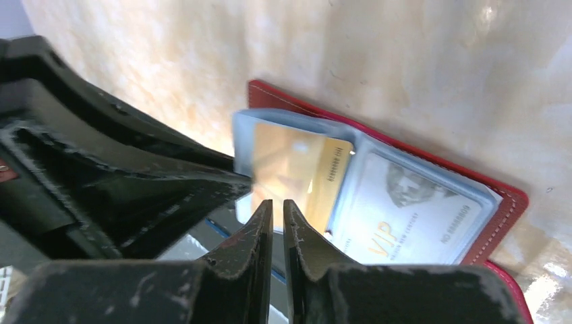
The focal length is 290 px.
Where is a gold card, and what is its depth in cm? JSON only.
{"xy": [301, 161], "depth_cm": 16.6}
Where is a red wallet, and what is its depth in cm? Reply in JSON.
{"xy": [267, 97], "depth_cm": 19.0}
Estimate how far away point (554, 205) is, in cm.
11.1
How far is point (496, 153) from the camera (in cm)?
11.7
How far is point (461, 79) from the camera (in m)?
0.114
